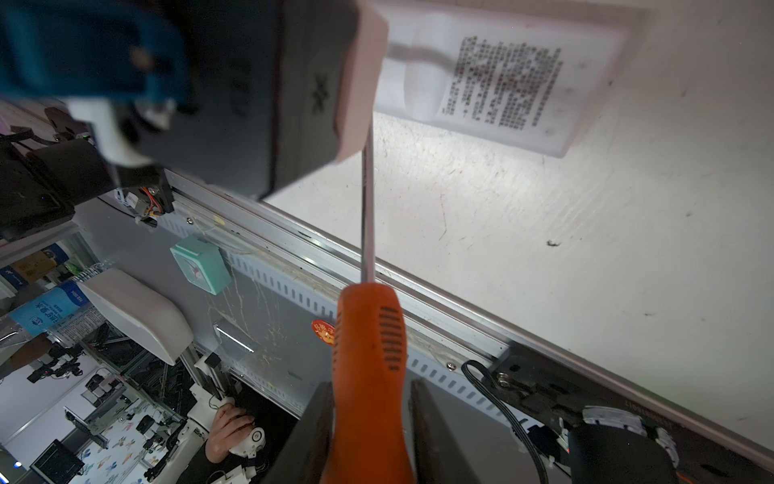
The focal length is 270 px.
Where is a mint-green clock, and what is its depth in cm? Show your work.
Position in the image: (200, 264)
Endpoints: (187, 237), (220, 292)
Size in the image = sqrt((220 - 187)^2 + (292 - 237)^2) = 64 px
Physical size: about 8.0 cm
Depth = focal length * physical size / size in the image = 270 * 8.0 / 64 = 33.8 cm
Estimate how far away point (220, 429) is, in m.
0.70
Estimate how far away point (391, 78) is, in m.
0.16
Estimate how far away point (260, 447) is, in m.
0.73
